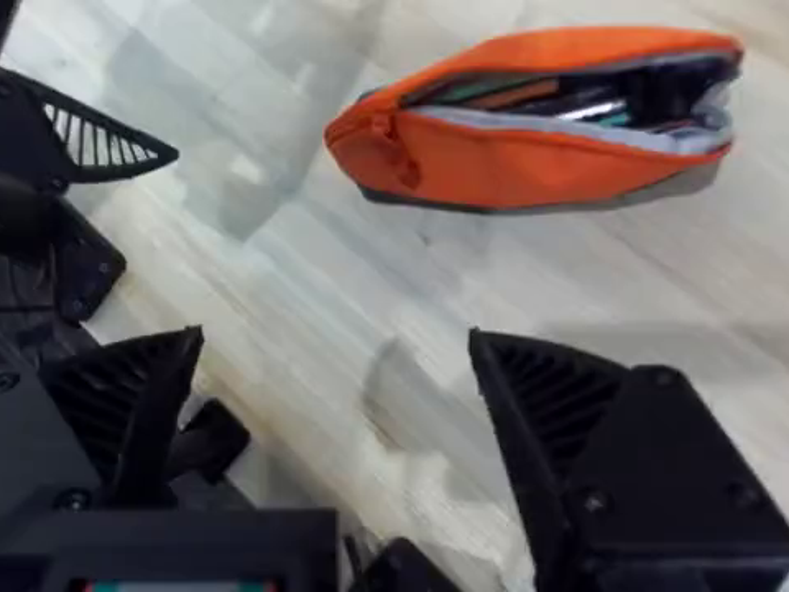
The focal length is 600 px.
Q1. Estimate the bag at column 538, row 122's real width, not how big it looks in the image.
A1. Somewhere near 0.097 m.

